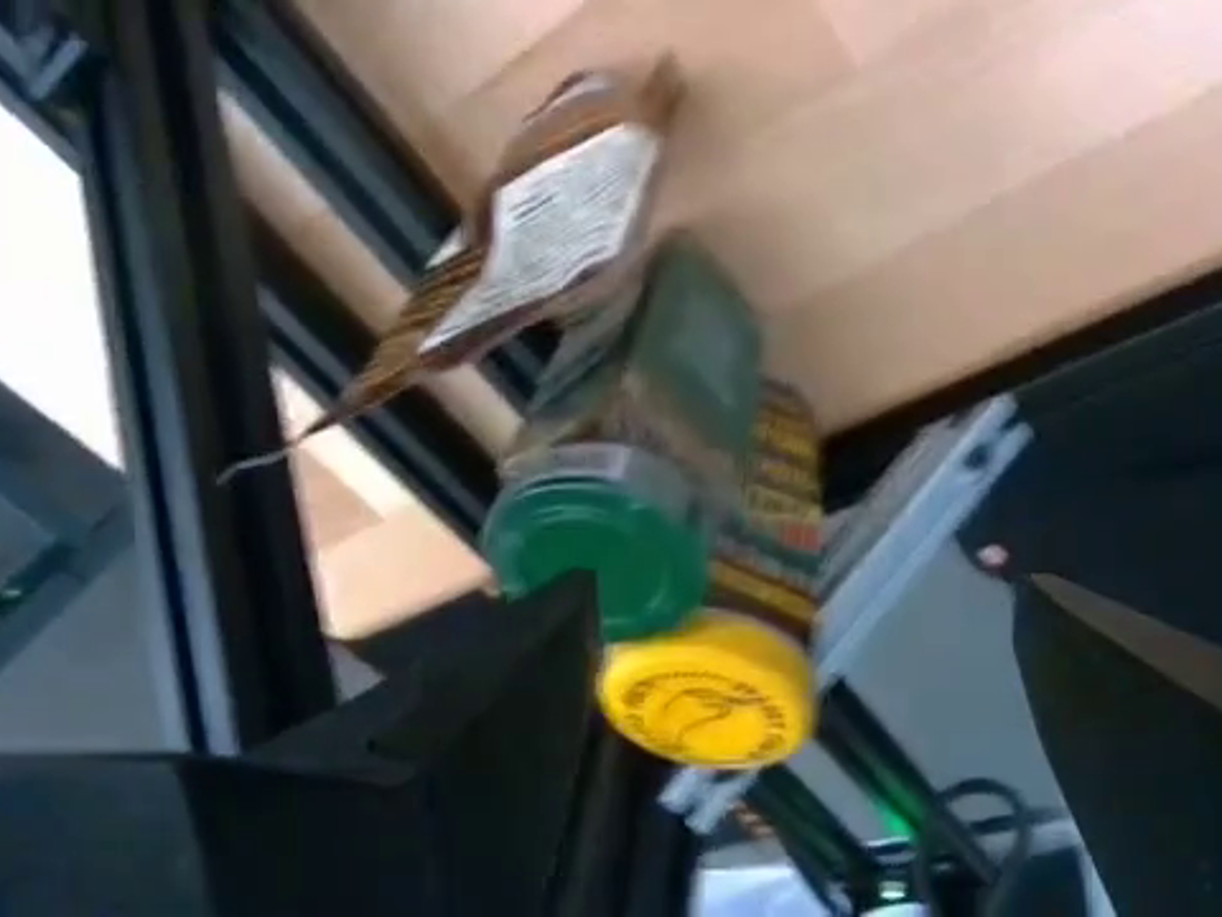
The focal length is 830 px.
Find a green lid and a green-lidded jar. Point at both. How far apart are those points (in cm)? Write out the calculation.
Green lid: pixel (571, 523), depth ≈ 15.8 cm
Green-lidded jar: pixel (622, 467), depth ≈ 15.9 cm
Offset across the image ≈ 1.4 cm
Depth offset = 15.9 − 15.8 = 0.1 cm
Straight-line distance = √(offset across the image² + depth offset²) = √(1.4² + 0.1²) = 1.4 cm
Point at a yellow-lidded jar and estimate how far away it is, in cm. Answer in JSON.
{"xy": [701, 686], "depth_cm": 17.8}
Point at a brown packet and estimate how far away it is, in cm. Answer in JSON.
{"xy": [607, 100], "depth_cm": 18.4}
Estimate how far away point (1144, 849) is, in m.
0.078
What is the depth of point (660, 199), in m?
0.225
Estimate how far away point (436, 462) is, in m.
0.270
